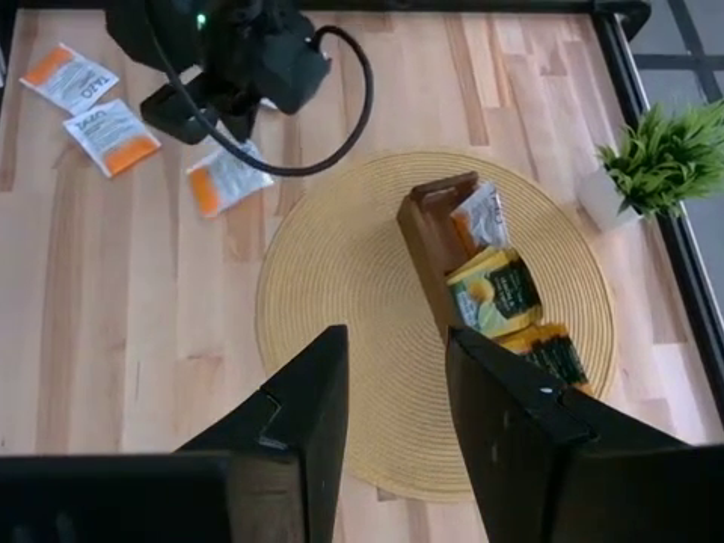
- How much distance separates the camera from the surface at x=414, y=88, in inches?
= 23.2
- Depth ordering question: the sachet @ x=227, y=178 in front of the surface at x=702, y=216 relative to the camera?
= yes
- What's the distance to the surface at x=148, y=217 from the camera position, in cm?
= 49.9
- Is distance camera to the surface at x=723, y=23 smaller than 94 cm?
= no
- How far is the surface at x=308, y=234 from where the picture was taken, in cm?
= 51.3
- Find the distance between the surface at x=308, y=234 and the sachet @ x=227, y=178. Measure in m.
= 0.107
